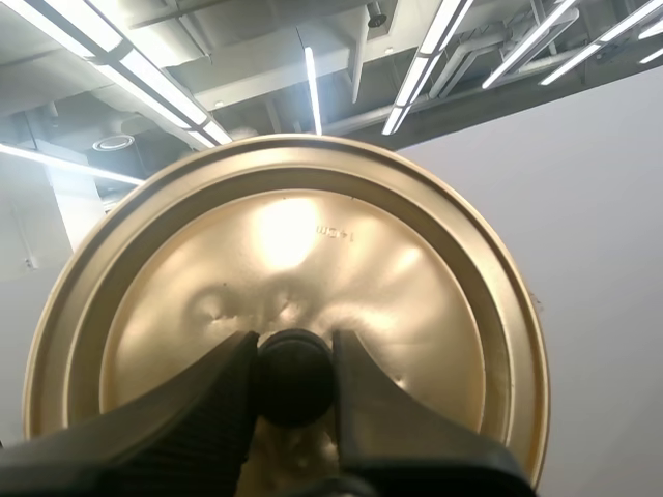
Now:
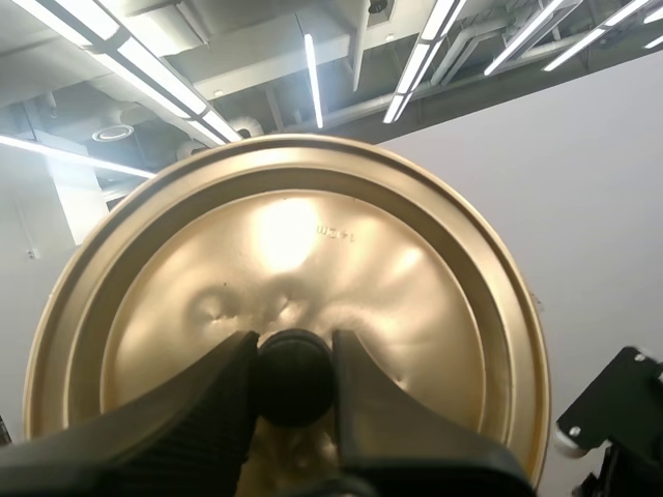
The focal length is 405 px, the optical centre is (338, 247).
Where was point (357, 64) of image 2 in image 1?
[357, 77]
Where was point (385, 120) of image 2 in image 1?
[384, 132]
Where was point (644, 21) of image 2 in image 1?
[639, 36]
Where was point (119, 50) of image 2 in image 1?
[121, 61]
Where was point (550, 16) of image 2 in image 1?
[547, 31]
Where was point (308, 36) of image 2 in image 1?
[308, 49]
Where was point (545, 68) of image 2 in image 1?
[542, 82]
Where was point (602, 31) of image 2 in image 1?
[597, 46]
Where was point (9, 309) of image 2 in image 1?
[8, 318]
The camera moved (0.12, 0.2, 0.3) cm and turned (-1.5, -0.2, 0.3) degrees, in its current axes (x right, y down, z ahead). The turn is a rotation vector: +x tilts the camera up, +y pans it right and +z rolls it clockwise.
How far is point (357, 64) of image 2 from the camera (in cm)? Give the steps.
In image 1: (357, 77)
Lens distortion: small
Corrected for the turn = (357, 77) rotated by (1.5, 0.2, -0.3) degrees = (358, 64)
Parallax in x = 358 - 357 = 1 px, too small to triangulate
Depth by eye ≈ 444.3 cm
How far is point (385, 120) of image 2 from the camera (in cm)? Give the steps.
In image 1: (384, 132)
Lens distortion: small
Corrected for the turn = (384, 132) rotated by (1.5, 0.2, -0.3) degrees = (385, 120)
Parallax in x = 385 - 385 = 0 px, too small to triangulate
Depth by eye ≈ 502.2 cm
